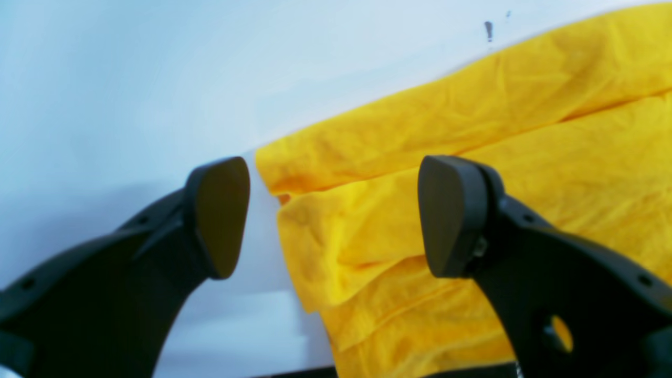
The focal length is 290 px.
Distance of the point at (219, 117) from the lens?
Somewhere near 18.5 cm.

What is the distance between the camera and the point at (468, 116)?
16.3 cm or so.

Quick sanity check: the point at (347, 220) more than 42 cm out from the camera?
no

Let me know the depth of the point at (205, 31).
Close to 17.4 cm.

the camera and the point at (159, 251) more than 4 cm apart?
yes

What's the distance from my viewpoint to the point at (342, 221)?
I'd estimate 16.9 cm.

